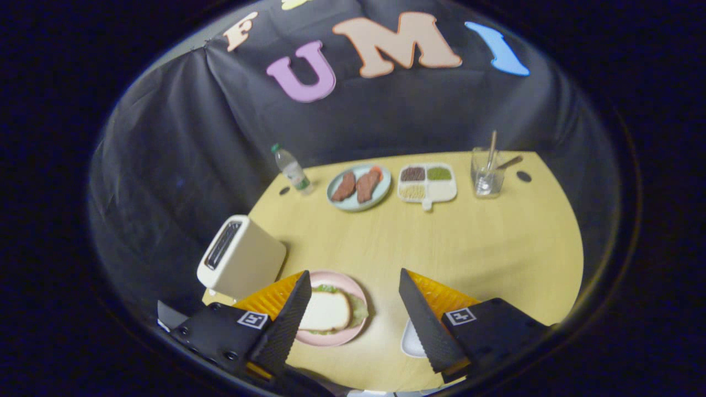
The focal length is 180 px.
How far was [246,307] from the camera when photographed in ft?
0.246

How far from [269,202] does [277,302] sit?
0.695m

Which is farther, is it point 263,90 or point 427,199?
point 263,90

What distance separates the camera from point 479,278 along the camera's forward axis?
0.260 meters

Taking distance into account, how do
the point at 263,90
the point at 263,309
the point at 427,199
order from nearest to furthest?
the point at 263,309
the point at 427,199
the point at 263,90

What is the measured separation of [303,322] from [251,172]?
0.862 metres

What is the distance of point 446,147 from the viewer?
60.4 centimetres

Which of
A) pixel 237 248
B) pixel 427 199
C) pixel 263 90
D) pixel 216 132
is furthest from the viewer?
pixel 216 132

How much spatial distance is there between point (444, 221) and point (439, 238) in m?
0.052

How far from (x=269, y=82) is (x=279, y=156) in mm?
436

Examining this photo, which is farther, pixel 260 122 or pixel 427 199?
pixel 260 122

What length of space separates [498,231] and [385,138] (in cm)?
54.9

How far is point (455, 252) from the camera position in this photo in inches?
12.69

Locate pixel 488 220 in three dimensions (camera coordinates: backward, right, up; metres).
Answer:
(-0.341, 0.304, -0.039)

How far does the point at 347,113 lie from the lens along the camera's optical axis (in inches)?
23.85

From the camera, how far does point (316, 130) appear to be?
27.85 inches

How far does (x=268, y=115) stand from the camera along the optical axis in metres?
0.673

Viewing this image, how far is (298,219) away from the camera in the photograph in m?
0.553

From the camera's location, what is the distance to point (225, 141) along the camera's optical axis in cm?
67.0

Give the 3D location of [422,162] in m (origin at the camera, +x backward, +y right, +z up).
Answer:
(-0.573, 0.217, 0.167)

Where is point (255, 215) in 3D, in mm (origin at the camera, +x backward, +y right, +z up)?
(-658, -421, -47)

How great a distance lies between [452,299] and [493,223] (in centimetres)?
35.1

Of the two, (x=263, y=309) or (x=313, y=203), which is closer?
(x=263, y=309)
